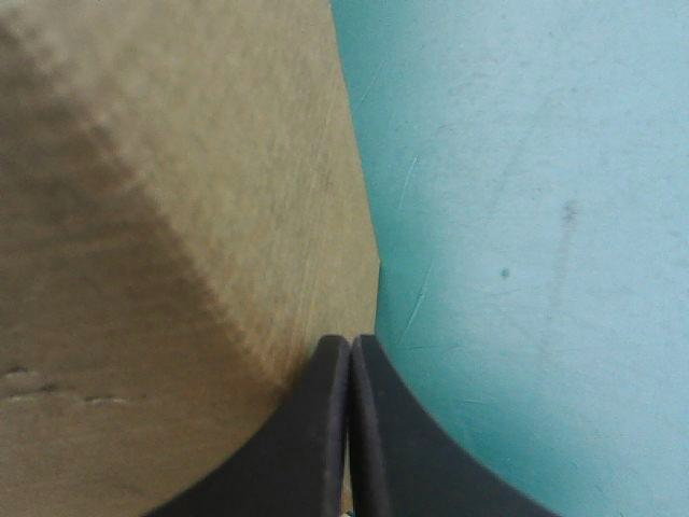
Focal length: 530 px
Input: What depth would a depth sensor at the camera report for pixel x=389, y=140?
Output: ~26.2 centimeters
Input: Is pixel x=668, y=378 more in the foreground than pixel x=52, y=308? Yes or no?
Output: No
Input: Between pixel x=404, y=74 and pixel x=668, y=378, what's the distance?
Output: ~17.7 centimeters
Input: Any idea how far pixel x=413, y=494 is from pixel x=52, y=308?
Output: ~5.6 centimeters
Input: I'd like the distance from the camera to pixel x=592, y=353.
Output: ~21.1 centimeters
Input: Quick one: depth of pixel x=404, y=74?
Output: ~27.0 centimeters
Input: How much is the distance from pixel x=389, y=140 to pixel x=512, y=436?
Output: ~14.3 centimeters
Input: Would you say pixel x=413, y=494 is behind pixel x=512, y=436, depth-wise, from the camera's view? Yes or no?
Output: No
